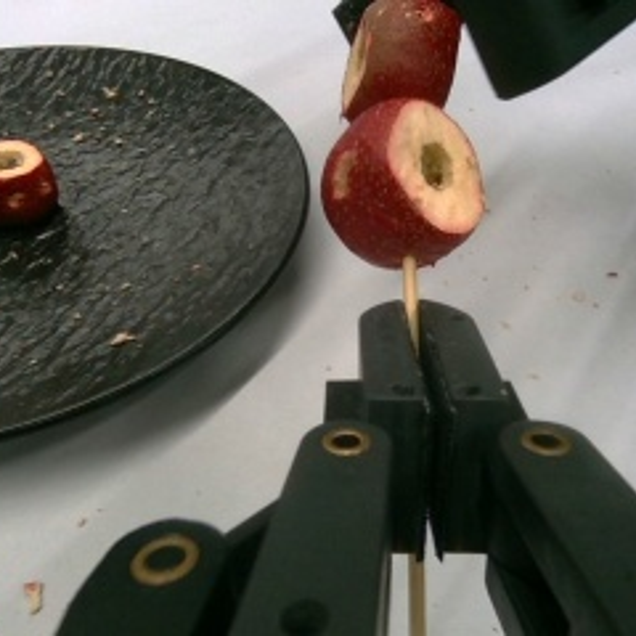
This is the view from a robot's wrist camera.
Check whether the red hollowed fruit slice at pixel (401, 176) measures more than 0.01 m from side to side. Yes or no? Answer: yes
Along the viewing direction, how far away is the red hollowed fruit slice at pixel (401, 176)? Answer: roughly 3.3 in
